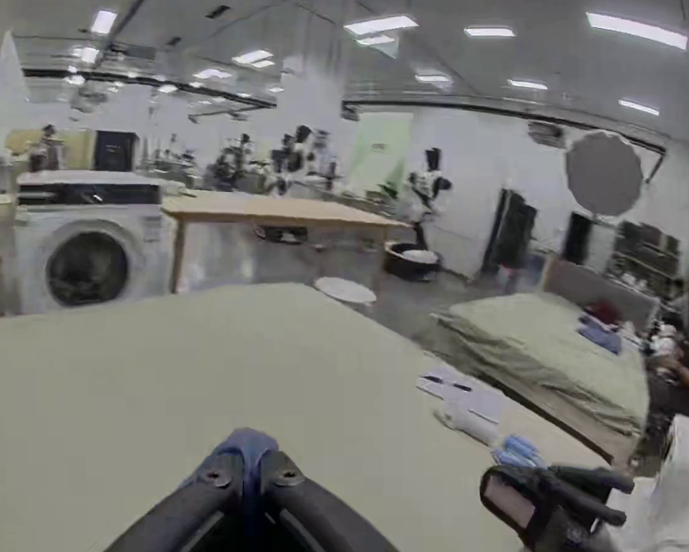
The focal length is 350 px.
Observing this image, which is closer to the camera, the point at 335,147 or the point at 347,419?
the point at 347,419

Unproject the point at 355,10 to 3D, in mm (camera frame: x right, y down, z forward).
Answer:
(618, -5608, 6296)

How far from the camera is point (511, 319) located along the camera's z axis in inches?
76.52

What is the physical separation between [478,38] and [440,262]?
526.0cm

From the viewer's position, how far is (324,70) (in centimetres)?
631.3

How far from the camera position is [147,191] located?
119.5 cm

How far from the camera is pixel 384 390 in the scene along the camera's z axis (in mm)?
729

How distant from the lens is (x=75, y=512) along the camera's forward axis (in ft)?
0.85

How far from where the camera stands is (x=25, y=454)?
287 millimetres

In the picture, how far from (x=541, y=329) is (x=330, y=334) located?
1.57 m

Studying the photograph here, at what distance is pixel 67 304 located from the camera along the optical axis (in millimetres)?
1095

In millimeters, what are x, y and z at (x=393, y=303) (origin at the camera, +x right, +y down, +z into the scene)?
(467, 251, 3350)

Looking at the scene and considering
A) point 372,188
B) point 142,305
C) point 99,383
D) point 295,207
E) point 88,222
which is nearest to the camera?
point 99,383

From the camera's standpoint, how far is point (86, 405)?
42.3 centimetres

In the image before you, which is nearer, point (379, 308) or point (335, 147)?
point (379, 308)

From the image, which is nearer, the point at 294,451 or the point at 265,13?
the point at 294,451

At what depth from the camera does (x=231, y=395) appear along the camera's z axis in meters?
0.58

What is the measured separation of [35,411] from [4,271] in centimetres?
119.4

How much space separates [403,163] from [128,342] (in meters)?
4.75

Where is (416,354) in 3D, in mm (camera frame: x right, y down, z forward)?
(201, 205, 938)

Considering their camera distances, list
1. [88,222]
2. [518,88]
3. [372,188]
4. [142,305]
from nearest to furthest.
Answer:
[142,305]
[88,222]
[372,188]
[518,88]

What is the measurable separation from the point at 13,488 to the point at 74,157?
24.945 ft

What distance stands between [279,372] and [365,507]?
339 millimetres
